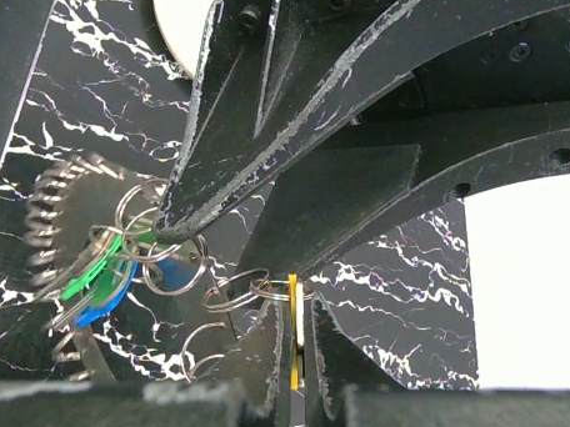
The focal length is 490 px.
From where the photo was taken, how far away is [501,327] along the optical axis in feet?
2.473

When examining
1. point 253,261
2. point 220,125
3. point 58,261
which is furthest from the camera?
point 58,261

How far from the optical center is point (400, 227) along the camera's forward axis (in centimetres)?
72.3

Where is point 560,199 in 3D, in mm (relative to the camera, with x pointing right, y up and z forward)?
(432, 23, 749)

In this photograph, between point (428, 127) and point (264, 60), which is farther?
point (428, 127)

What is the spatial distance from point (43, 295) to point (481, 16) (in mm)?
364

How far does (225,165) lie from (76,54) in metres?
0.393

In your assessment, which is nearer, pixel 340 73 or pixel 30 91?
pixel 340 73

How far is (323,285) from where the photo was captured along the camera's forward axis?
0.580 meters

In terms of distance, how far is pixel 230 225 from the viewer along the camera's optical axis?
516 mm

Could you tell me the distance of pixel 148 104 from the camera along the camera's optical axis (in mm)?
493

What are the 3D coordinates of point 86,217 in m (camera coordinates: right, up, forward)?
(-0.161, -0.004, 0.403)

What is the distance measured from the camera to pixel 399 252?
0.702m

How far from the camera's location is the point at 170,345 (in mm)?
431

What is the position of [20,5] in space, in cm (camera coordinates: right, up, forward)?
(-23.1, 18.2, 44.2)

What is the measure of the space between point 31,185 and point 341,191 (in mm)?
321

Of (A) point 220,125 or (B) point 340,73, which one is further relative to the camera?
(A) point 220,125

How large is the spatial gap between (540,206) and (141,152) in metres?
0.624

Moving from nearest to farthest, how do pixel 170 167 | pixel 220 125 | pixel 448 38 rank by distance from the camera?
pixel 448 38 < pixel 220 125 < pixel 170 167

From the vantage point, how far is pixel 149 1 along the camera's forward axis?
0.532 m

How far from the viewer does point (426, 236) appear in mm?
764

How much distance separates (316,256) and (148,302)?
12.33 inches

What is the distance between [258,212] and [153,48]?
0.665 feet
